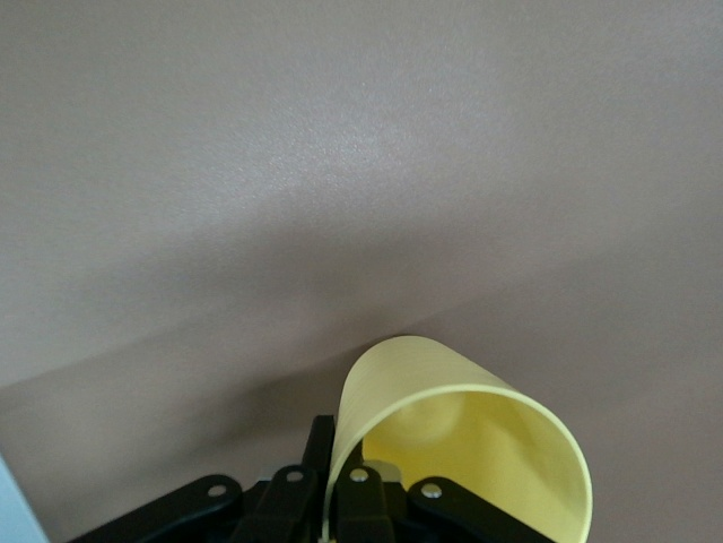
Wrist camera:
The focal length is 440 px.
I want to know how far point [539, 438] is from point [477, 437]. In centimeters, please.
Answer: 4.0
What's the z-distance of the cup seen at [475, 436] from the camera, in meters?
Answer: 0.188
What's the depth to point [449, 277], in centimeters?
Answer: 19.7
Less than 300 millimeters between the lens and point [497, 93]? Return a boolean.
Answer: True
